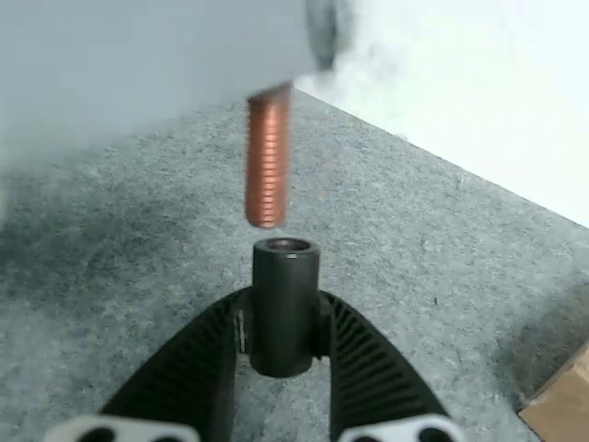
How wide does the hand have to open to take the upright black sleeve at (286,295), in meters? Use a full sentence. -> The true width of the upright black sleeve at (286,295) is 0.020 m.
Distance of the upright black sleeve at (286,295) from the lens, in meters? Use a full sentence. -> From where the picture was taken, the upright black sleeve at (286,295) is about 0.117 m away.
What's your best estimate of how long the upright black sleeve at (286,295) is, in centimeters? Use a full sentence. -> In the real world, the longest dimension of the upright black sleeve at (286,295) is about 4.2 cm.
